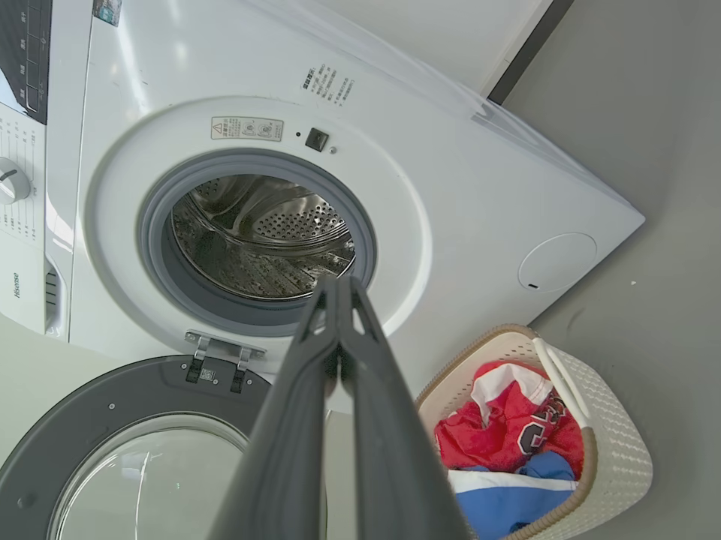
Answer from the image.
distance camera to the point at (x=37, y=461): 45.6 cm.
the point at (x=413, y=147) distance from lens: 42.5 cm.
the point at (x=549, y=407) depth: 54.8 cm.
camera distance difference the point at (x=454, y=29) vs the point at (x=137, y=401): 32.7 cm.
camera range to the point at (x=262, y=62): 35.5 cm.
